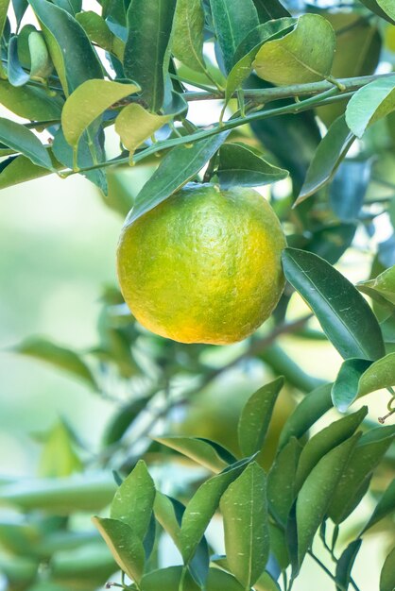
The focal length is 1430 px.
Can you estimate how wide the citrus fruit seen at [202, 265] actually is?
1. 5.6 inches
2. 2.7 inches
Answer:
2
wondering how long the green leaf seen at [319, 493] is
1. 1.1 inches
2. 2.3 inches
3. 0.5 inches
Answer:
2
